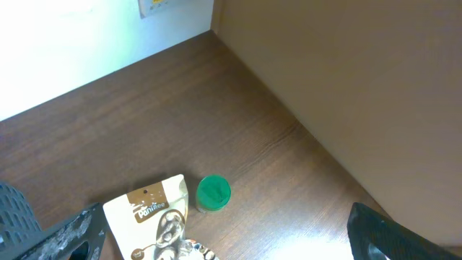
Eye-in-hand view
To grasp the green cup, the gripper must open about 0.065 m.
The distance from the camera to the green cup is 0.449 m.
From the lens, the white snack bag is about 0.455 m away.
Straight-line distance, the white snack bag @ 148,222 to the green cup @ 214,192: 0.143 m.
